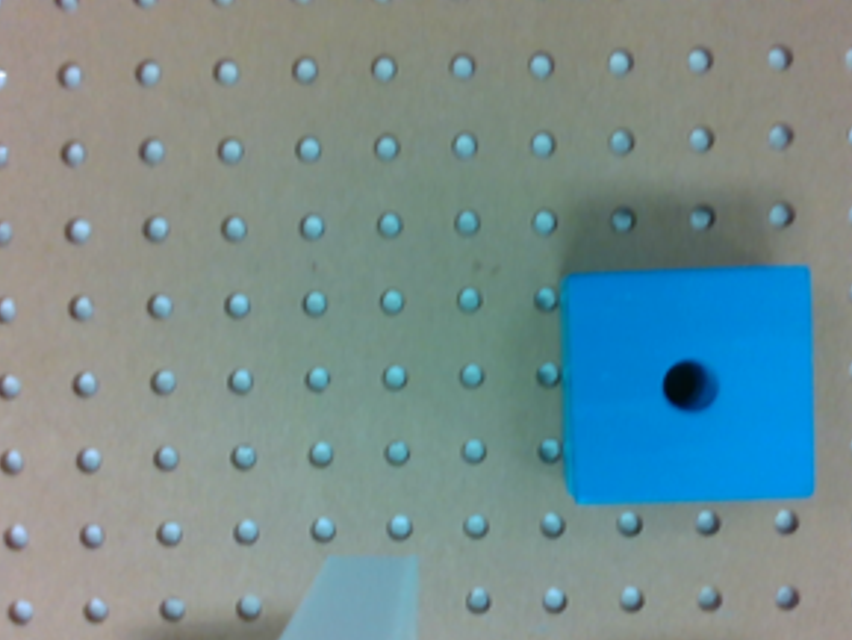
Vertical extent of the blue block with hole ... 0.031 m
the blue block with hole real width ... 0.072 m
